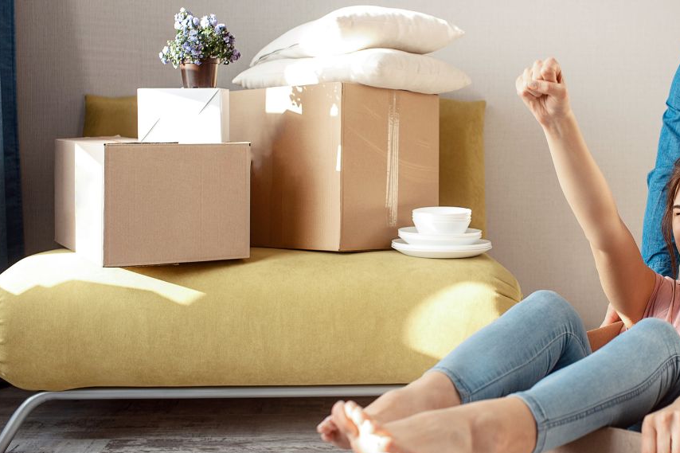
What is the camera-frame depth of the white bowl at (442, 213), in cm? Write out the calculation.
Edge pixels: (412, 211), (471, 213)
True span parallel to the image plane ~ 15.7 cm
Span in pixels = sqrt((471 - 412)**2 + (213 - 211)**2) = 59 px
Focal length ~ 820 px
Depth = focal length * true span / span in pixels = 820 * 15.7 / 59 = 218.2 cm
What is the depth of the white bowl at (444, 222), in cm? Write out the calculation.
Edge pixels: (412, 221), (469, 224)
True span parallel to the image plane ~ 14.8 cm
Span in pixels = sqrt((469 - 412)**2 + (224 - 221)**2) = 57 px
Depth = focal length * true span / span in pixels = 820 * 14.8 / 57 = 212.9 cm
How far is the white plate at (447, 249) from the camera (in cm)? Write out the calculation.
Edge pixels: (391, 247), (492, 247)
True span parallel to the image plane ~ 25.7 cm
Span in pixels = 492 - 391 = 101 px
Depth = focal length * true span / span in pixels = 820 * 25.7 / 101 = 208.7 cm
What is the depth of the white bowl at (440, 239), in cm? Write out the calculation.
Edge pixels: (398, 236), (482, 237)
True span parallel to the image plane ~ 21.5 cm
Span in pixels = sqrt((482 - 398)**2 + (237 - 236)**2) = 84 px
Depth = focal length * true span / span in pixels = 820 * 21.5 / 84 = 209.9 cm
